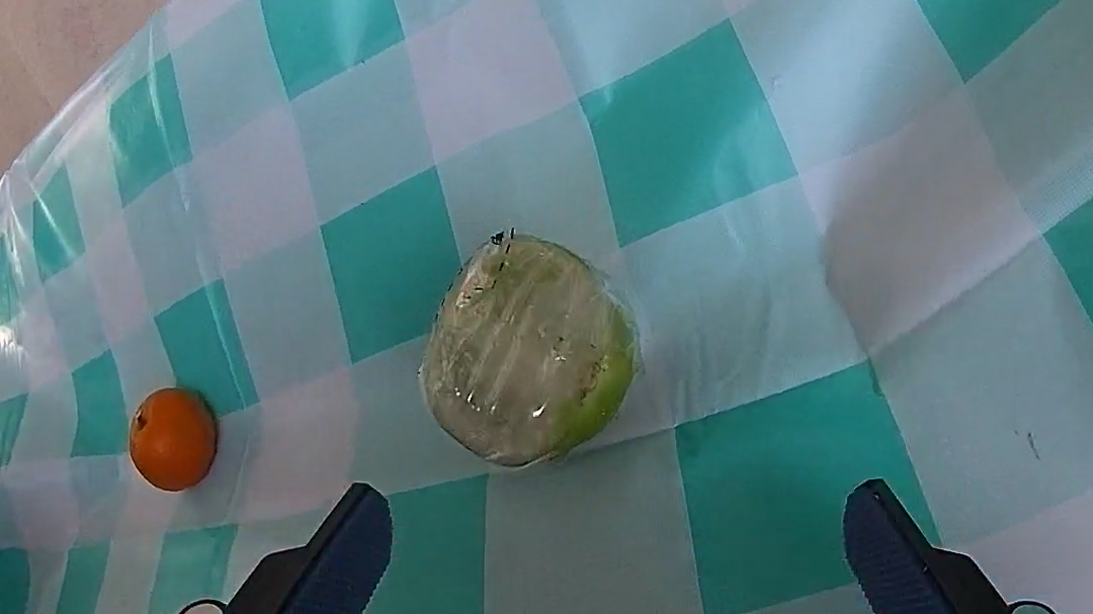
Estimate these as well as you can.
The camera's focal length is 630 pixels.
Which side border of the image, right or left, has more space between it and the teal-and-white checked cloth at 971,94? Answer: Left
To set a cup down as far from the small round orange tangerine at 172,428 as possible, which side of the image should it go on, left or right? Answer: Right
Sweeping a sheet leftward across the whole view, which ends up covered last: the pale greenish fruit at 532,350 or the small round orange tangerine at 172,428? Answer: The small round orange tangerine
